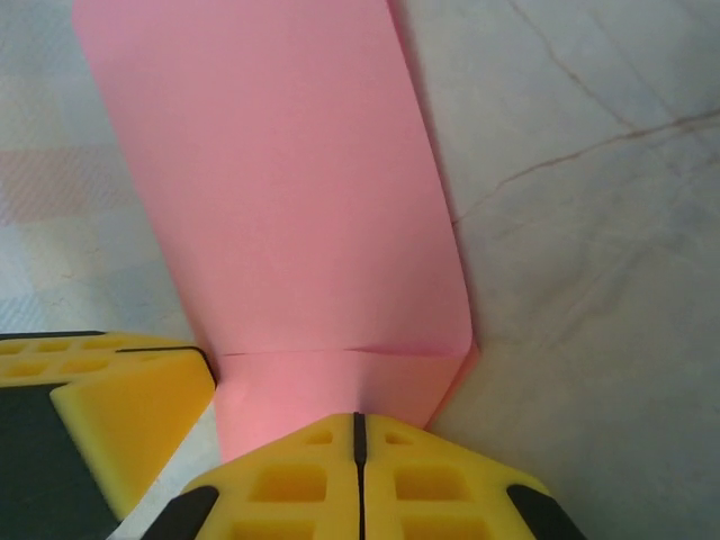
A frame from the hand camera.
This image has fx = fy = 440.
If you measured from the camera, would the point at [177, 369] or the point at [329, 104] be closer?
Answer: The point at [329, 104].
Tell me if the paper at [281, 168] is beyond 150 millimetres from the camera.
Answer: No.
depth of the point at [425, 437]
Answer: Around 78 millimetres.
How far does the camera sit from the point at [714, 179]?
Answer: Around 46 millimetres.
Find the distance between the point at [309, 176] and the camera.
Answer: Around 84 millimetres.
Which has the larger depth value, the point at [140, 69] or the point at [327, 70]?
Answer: The point at [140, 69].
